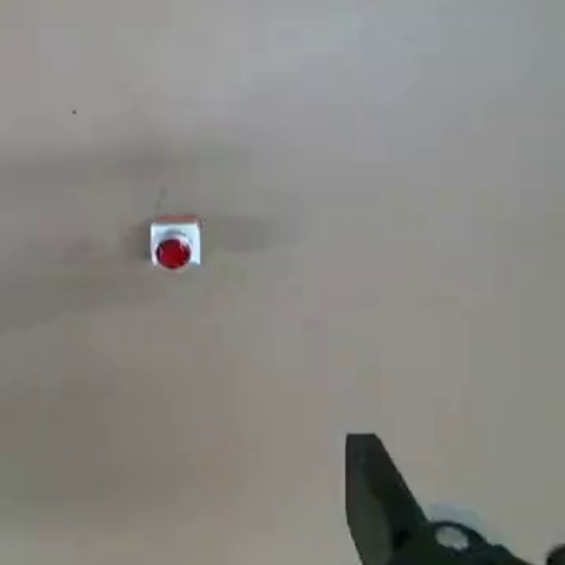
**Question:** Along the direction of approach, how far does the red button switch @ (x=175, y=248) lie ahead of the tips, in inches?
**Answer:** 13.5

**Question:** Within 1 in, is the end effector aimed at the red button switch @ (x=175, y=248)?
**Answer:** yes

